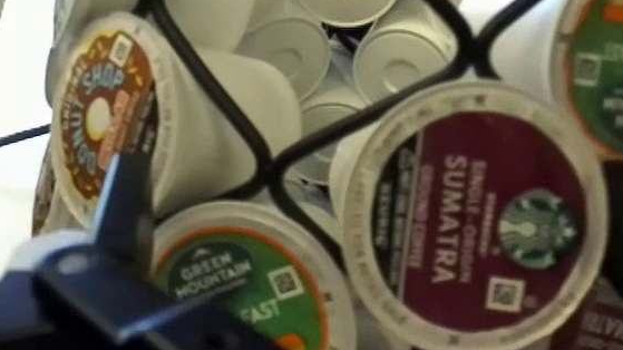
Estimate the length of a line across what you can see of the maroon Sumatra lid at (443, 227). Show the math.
Real size ~ 4.7 cm
Edges: (343, 254), (605, 185)
Size in the image = sqrt((605 - 343)**2 + (254 - 185)**2) = 271 px
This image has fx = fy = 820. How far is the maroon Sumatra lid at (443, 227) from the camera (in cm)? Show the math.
Distance from the camera = focal length * real size / size in the image = 820 * 4.7 / 271 = 14.2 cm
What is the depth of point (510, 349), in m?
0.145
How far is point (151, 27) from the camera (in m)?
0.179
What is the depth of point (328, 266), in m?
0.156
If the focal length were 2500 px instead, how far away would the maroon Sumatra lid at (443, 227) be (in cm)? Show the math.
Distance from the camera = focal length * real size / size in the image = 2500 * 4.7 / 271 = 43.4 cm
